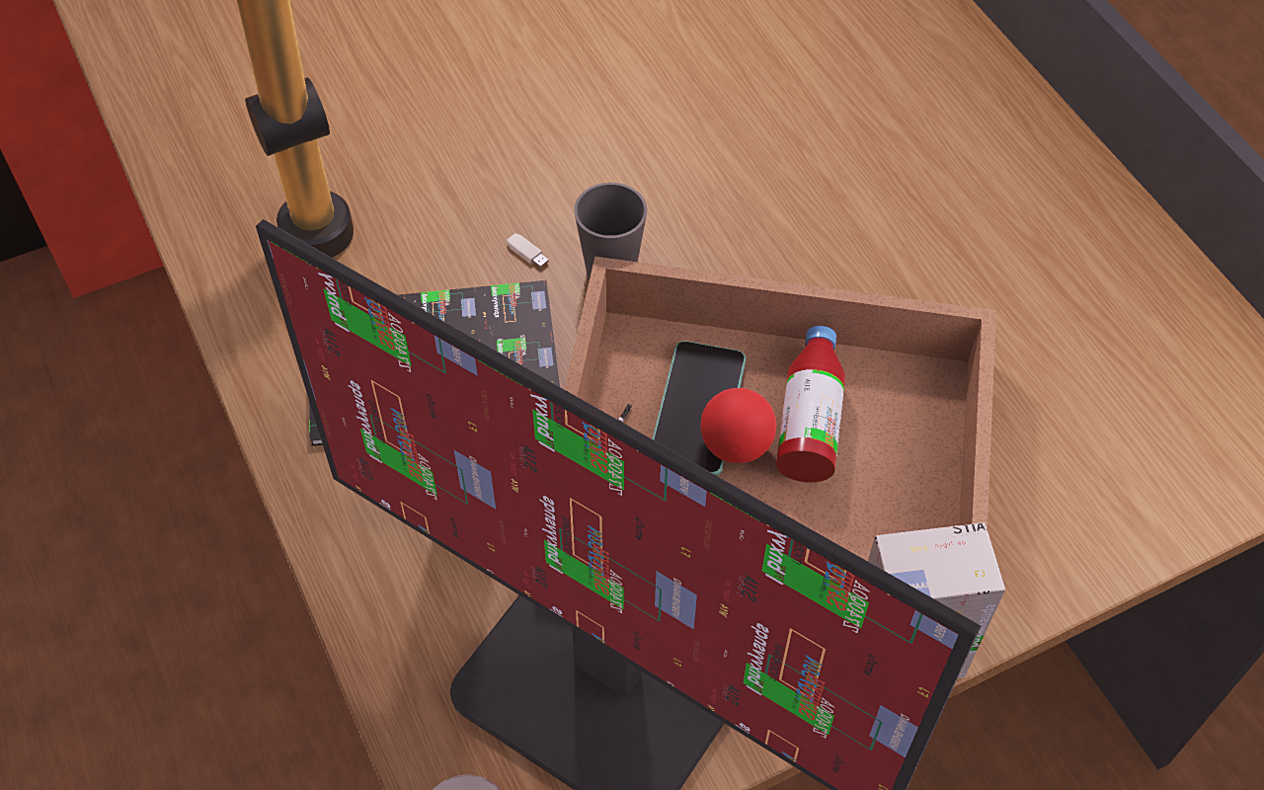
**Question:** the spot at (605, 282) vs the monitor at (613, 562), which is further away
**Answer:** The spot at (605, 282) is deeper.

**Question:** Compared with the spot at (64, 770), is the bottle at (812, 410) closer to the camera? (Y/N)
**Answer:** Y.

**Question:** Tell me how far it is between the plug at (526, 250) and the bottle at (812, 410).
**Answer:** Approximately 0.4 metres.

